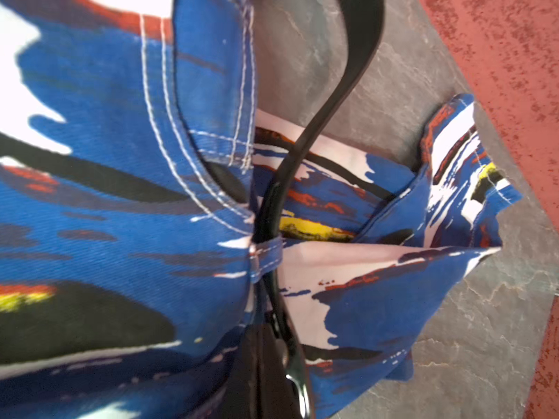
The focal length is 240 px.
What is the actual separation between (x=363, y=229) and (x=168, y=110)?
6.91 inches

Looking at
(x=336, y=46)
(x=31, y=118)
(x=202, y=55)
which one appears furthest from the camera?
(x=336, y=46)

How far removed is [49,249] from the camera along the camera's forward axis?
64 millimetres

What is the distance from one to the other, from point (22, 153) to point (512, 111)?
443 mm

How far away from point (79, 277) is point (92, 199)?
2.4 cm

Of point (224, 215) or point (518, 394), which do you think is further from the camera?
point (518, 394)

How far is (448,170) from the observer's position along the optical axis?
0.920ft

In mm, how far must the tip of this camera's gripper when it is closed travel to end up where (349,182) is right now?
144

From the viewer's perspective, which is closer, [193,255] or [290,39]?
[193,255]

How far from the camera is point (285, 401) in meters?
0.062

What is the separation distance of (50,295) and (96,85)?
6.0cm

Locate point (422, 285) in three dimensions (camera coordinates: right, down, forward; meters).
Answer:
(0.120, 0.060, 0.215)

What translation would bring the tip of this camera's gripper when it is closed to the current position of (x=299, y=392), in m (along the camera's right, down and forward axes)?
(0.018, 0.030, 0.016)

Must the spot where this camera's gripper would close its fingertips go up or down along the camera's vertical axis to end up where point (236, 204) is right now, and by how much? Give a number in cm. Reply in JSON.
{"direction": "up", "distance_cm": 5.2}

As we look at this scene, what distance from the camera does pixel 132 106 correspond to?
0.067 meters

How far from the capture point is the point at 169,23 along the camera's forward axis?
6.8 centimetres

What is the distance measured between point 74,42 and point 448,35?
1.203 ft

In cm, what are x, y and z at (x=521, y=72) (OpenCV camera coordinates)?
(26.0, -13.8, 28.0)

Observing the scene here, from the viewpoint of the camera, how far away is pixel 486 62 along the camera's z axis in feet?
0.949

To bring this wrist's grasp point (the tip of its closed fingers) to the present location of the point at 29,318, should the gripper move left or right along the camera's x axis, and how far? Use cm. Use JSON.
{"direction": "left", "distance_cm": 6.6}

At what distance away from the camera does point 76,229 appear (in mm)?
66

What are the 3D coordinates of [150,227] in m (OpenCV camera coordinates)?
(-0.045, 0.006, 0.077)

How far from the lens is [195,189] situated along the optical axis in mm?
83

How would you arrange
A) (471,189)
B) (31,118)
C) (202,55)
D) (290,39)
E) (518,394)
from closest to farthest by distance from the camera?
(31,118) → (202,55) → (290,39) → (471,189) → (518,394)

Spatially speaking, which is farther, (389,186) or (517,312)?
(517,312)

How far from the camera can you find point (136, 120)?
68 millimetres

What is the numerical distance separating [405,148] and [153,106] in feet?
0.833
